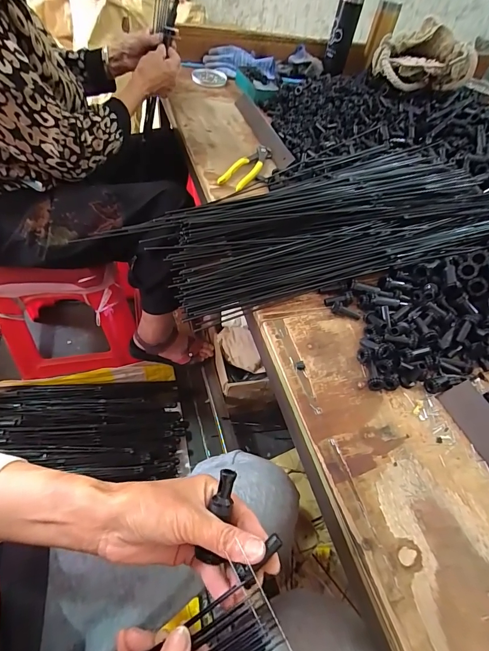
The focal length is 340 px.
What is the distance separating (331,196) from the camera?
561mm

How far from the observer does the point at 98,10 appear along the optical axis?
4.902 ft

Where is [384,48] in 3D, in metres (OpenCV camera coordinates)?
(0.356, -0.703, 0.890)

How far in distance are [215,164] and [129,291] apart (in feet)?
2.66

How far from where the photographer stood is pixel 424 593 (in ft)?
0.94

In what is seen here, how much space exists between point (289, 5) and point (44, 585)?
293.4 cm

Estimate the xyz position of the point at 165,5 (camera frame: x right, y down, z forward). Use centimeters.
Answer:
(-17.0, -69.2, 75.9)

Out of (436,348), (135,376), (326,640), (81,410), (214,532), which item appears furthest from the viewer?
(135,376)

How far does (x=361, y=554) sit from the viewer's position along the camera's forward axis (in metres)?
0.30

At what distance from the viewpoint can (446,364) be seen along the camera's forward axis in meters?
0.43

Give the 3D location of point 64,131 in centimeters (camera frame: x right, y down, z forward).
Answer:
(-31.0, -33.2, 59.8)

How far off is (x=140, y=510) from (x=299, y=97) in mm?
896

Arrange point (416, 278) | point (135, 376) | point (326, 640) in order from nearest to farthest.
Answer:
point (326, 640), point (416, 278), point (135, 376)

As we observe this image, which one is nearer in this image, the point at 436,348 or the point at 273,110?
the point at 436,348

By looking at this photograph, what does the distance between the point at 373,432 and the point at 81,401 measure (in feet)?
3.00

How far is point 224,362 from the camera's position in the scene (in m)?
1.02

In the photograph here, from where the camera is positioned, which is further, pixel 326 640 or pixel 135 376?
pixel 135 376

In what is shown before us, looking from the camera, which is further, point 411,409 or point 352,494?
point 411,409

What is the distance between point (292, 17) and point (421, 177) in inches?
92.89

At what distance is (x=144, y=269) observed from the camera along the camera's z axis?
0.78 meters

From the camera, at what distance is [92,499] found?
0.833ft

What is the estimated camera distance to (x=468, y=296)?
47.0 centimetres

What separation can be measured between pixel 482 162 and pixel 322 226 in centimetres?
41.9
